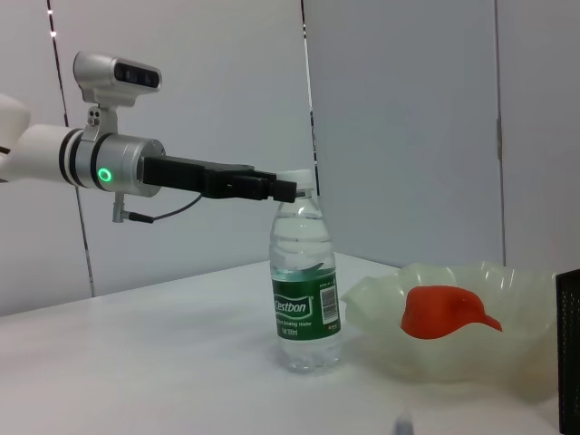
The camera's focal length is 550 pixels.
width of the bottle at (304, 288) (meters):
0.058
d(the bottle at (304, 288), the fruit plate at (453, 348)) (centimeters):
13.0
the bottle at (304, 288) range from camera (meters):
0.474
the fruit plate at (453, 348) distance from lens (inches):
16.7
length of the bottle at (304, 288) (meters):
0.174
